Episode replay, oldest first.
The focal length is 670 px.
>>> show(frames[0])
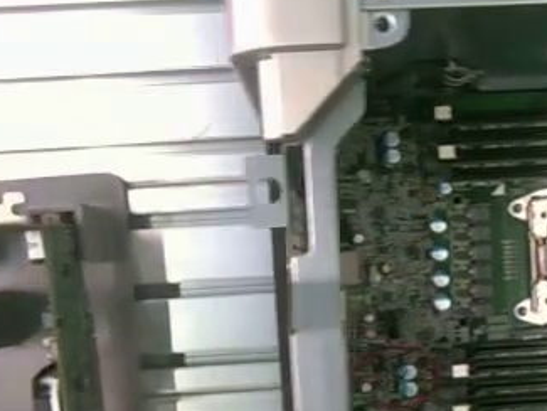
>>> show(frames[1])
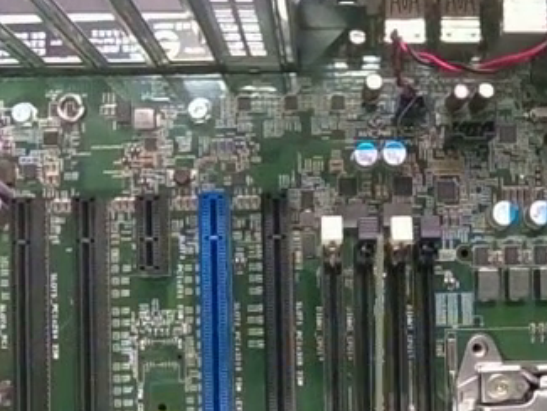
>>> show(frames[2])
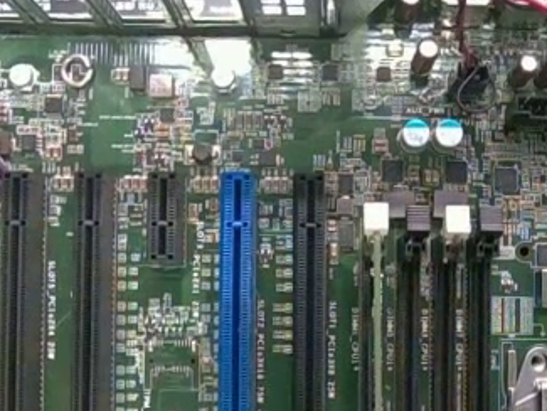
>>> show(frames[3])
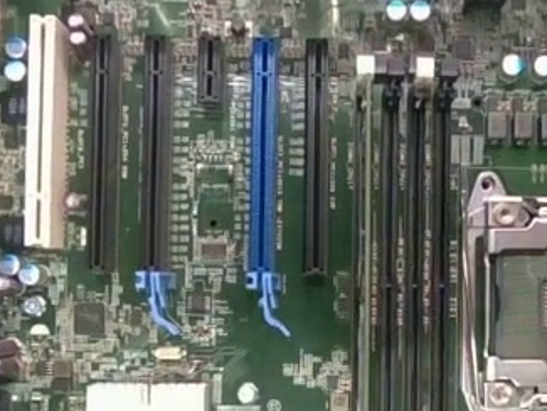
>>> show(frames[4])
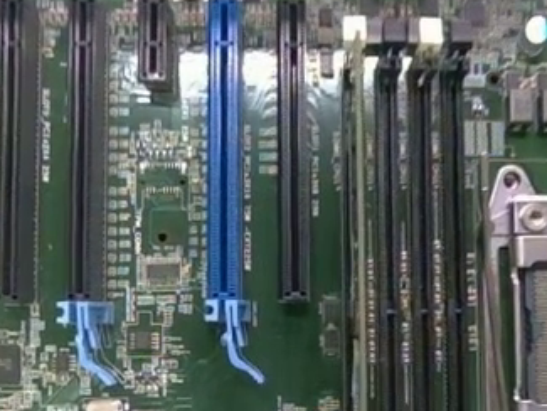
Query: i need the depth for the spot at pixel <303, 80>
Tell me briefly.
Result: 210 millimeters or so.
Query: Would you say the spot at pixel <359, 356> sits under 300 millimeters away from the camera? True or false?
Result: true
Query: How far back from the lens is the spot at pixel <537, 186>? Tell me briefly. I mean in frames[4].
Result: The depth is 202 millimeters.
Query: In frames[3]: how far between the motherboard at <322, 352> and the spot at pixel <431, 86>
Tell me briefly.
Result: Looks like 109 millimeters.
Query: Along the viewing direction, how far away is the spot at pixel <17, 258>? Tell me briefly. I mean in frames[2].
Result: Roughly 196 millimeters.
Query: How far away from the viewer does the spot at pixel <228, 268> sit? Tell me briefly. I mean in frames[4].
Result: Its depth is about 197 millimeters.
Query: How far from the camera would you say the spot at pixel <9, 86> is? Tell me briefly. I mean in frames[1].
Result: Close to 241 millimeters.
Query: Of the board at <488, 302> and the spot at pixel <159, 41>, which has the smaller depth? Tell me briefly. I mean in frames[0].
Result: Should be the board at <488, 302>.
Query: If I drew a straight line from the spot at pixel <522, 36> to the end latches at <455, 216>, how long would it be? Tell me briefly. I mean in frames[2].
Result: 63 millimeters or so.
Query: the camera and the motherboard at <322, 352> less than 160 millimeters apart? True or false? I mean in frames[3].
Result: false
